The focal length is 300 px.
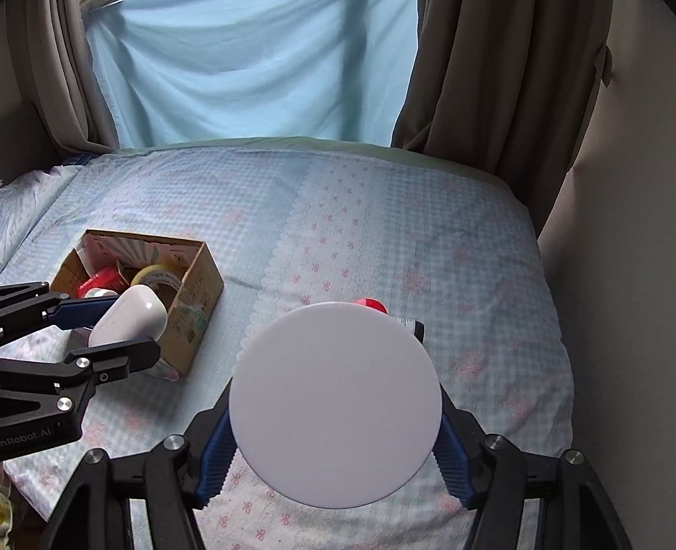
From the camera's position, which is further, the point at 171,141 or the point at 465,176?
the point at 171,141

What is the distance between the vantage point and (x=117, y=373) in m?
0.108

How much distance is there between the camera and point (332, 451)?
72 mm

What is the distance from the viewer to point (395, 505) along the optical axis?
26.9 cm

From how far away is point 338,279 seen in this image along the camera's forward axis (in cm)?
47.2

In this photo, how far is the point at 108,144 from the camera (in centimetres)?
98.0

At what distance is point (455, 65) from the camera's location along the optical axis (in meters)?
0.516

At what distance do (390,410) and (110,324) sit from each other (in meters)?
0.143

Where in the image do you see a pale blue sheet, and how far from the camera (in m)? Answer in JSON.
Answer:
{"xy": [244, 58], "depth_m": 0.779}

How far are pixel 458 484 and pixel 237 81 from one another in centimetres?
115.8

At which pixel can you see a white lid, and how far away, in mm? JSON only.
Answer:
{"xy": [333, 404], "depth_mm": 78}

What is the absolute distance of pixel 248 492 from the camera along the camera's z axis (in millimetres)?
280

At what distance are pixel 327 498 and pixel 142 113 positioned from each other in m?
1.475

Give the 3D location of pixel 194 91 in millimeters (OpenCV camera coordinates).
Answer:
(-538, -722, 881)

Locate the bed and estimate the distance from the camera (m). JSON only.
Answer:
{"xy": [380, 227], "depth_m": 0.549}

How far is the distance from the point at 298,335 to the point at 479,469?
0.067m

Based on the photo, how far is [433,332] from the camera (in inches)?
16.34

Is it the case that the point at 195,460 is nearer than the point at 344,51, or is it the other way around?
the point at 195,460

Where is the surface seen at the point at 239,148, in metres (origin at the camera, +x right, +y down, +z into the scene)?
(-0.271, -0.361, 0.753)

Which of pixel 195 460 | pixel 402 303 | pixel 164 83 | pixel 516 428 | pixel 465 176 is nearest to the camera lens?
pixel 195 460
